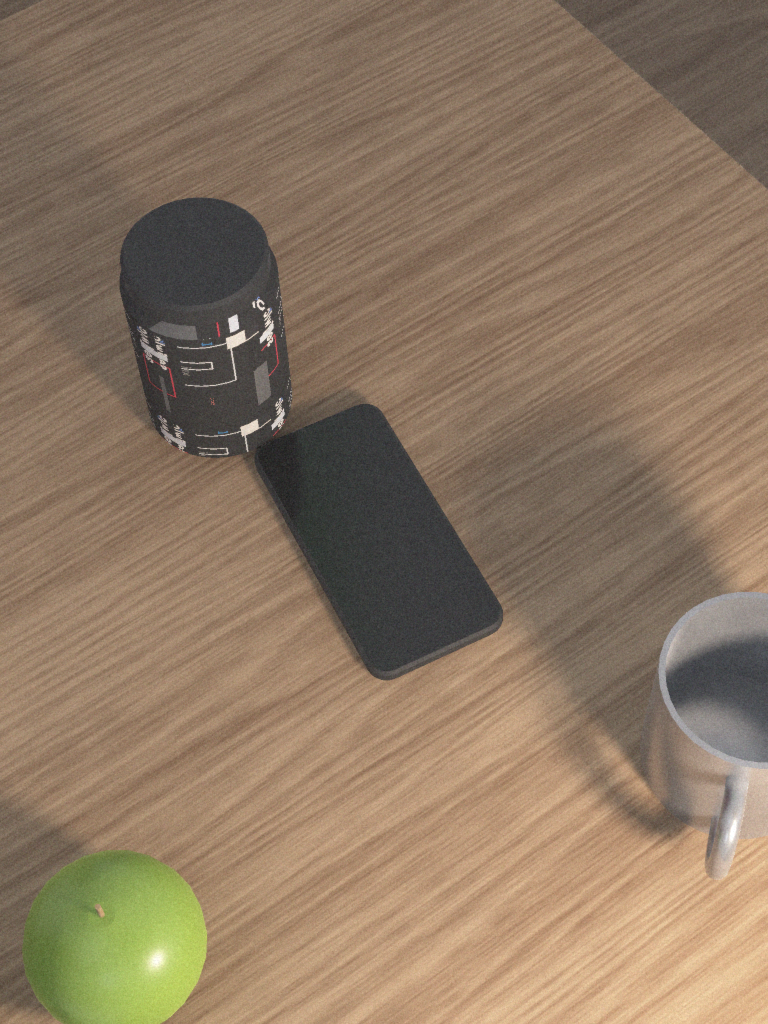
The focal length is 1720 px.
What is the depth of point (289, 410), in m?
0.94
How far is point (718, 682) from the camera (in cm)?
85.3
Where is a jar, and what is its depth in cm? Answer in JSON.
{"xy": [207, 326], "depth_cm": 84.0}
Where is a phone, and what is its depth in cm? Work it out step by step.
Location: (378, 541)
Endpoints: (315, 573), (439, 505)
Apparent size = √((439 - 315)² + (573 - 505)²) = 141 px
Actual size ≈ 7.6 cm
Depth = focal length × actual size / apparent size = 1720 × 7.6 / 141 = 92.7 cm
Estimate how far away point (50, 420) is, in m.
0.95
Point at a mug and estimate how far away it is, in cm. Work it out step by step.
Location: (722, 715)
Endpoints: (704, 601), (704, 832)
Apparent size = 832 - 601 = 231 px
Actual size ≈ 11.2 cm
Depth = focal length × actual size / apparent size = 1720 × 11.2 / 231 = 83.4 cm
